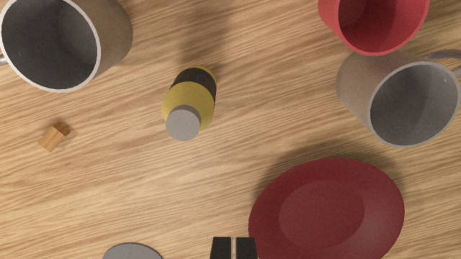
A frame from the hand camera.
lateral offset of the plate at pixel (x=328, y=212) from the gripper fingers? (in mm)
right: 138
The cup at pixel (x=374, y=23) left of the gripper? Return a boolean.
false
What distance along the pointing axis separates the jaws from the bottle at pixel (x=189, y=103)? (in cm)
16.2
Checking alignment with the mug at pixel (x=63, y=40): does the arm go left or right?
left
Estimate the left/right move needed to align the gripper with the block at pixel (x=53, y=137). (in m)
left: 0.228
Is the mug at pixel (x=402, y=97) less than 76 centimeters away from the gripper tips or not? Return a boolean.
true
